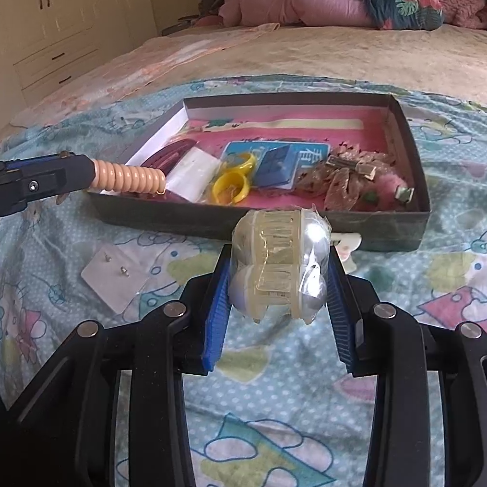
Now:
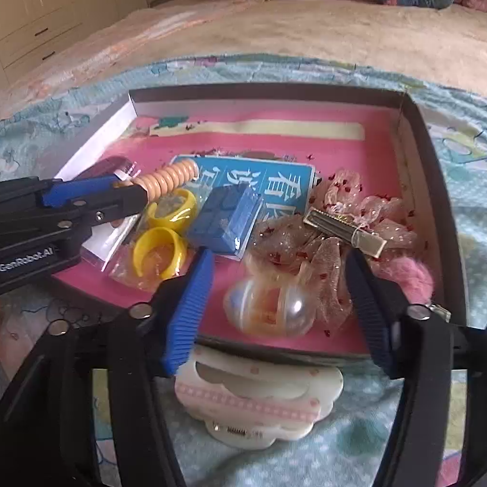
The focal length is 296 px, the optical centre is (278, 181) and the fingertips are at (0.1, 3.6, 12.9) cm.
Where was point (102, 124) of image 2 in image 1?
[164, 123]
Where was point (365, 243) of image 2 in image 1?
[364, 169]
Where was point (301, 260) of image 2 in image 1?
[326, 184]
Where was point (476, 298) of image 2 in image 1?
[442, 207]
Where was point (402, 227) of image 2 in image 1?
[387, 164]
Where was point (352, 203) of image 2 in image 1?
[355, 153]
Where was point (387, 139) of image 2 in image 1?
[380, 127]
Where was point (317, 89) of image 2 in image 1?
[327, 95]
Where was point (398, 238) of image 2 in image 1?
[384, 168]
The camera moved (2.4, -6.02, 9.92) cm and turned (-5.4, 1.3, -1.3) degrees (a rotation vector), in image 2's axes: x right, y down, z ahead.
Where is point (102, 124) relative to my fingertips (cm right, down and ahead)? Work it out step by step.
In image 1: (164, 123)
Lens distortion: too large to triangulate
Estimated depth ≈ 26.4 cm
Right of the camera ≈ -18.4 cm
Down from the camera ≈ -5.9 cm
Offset = (right, down, depth) − fingertips = (-18.4, -5.9, 26.4) − (0.1, 3.6, 12.9) = (-18.5, -9.5, 13.5) cm
Is that point where the fingertips would close? no
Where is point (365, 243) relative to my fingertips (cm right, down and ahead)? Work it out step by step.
In image 1: (364, 169)
Lens distortion: small
Without the rotation = (364, 169) rotated by (5.4, -1.3, 1.3) degrees = (358, 143)
Disparity in y = 143 − 243 = -100 px
Pixels from centre = 143 − 181 = -38 px
Depth = (focal length × move down − pixels from centre × move ahead) / disparity = (296 × (-6.02) − (-38) × 9.92) / (-100) = (-1781.92 − (-376.96)) / (-100) = -1404.96 / (-100) = 14.0 cm
Right of the camera ≈ 4.3 cm
Down from the camera ≈ 3.1 cm
Offset = (right, down, depth) − fingertips = (4.3, 3.1, 14.0) − (0.1, 3.6, 12.9) = (4.2, -0.5, 1.1) cm
Is that point where the fingertips would close? maybe
